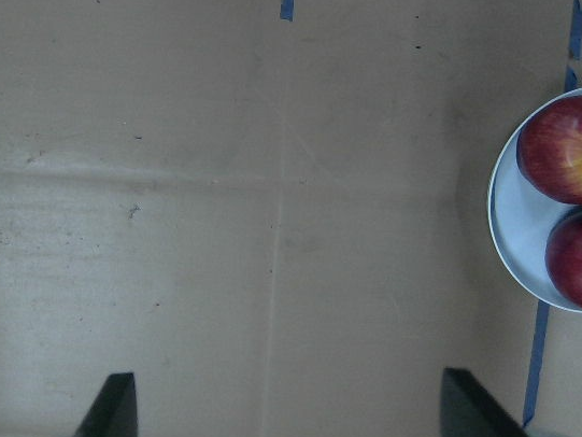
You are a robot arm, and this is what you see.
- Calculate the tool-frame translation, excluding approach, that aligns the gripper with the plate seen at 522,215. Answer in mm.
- Right by 206 millimeters, up by 23 millimeters.
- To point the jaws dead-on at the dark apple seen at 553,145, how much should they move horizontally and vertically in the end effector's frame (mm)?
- Right by 196 millimeters, up by 78 millimeters.
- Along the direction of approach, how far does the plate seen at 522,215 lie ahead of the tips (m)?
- Approximately 0.247 meters.
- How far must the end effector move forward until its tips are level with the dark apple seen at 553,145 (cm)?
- Approximately 19.4 centimeters.
